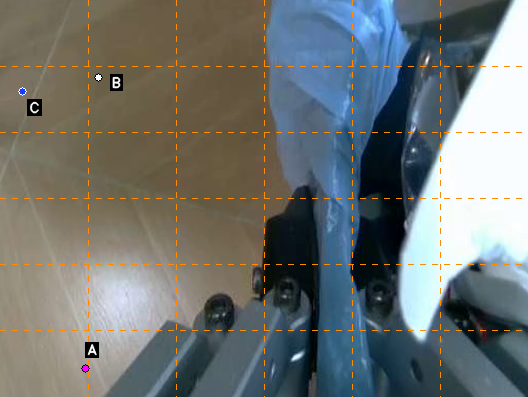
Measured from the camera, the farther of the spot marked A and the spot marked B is the spot marked B.
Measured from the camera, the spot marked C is 66 cm away.
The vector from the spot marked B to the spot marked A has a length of 40 cm.
